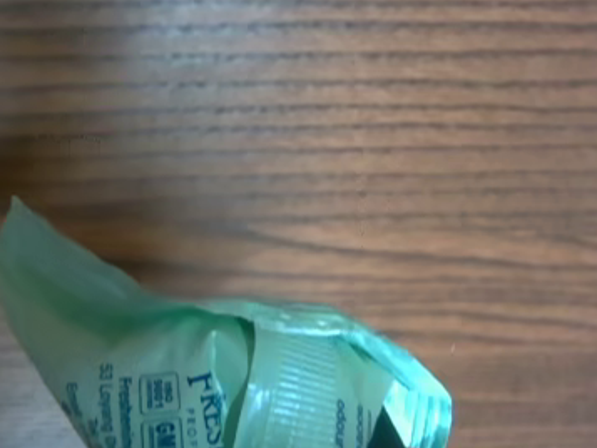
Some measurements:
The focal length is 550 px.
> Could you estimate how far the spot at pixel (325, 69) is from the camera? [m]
about 0.166 m
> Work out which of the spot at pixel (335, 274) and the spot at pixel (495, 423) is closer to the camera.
the spot at pixel (335, 274)
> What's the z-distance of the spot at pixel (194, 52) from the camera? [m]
about 0.151 m
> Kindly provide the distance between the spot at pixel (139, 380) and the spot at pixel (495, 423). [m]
about 0.203 m
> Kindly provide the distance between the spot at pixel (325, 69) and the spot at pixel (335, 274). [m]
about 0.067 m
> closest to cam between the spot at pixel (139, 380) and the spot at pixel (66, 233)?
the spot at pixel (139, 380)
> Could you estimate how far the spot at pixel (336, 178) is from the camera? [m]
about 0.177 m
